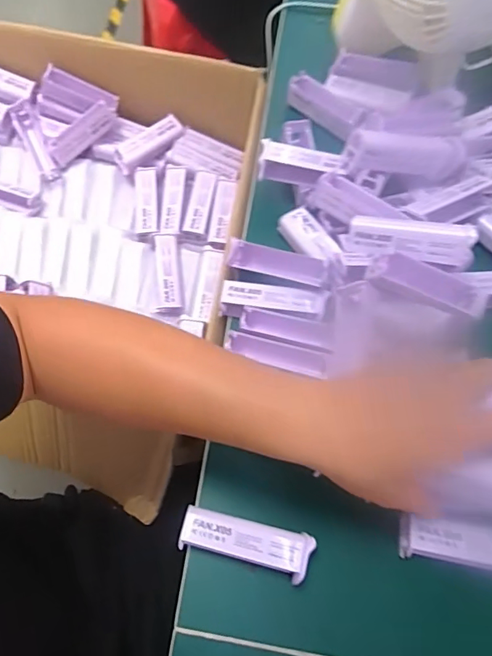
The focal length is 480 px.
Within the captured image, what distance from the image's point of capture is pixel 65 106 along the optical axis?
0.681 metres

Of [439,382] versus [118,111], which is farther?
[118,111]

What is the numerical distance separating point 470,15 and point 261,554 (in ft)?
1.877

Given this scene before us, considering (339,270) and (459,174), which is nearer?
(339,270)

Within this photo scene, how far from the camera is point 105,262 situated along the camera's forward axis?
636 millimetres

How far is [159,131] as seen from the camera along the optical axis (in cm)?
68.5

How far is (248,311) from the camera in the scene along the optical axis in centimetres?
45.9

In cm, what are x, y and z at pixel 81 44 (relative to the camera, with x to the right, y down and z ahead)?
(-21.7, -36.2, 65.2)

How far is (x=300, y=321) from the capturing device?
464mm

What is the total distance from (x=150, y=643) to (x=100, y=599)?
0.076 meters

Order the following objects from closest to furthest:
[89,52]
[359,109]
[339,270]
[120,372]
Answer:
[120,372] → [339,270] → [359,109] → [89,52]

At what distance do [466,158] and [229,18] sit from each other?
0.827 m

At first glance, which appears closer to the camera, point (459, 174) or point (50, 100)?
point (459, 174)

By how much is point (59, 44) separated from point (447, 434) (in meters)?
0.665

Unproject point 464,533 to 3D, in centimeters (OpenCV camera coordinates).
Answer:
(16.6, 16.0, 37.3)

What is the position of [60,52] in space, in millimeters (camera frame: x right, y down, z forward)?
(-249, -359, 662)

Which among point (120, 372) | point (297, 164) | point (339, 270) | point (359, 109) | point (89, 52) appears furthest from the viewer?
point (89, 52)

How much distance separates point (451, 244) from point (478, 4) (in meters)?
0.278

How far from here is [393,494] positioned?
30.3 centimetres

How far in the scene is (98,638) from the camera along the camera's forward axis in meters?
0.439

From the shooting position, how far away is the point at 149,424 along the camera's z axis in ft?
1.061

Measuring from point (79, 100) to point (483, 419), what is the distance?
63.1 centimetres

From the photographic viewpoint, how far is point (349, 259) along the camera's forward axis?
46.5 cm
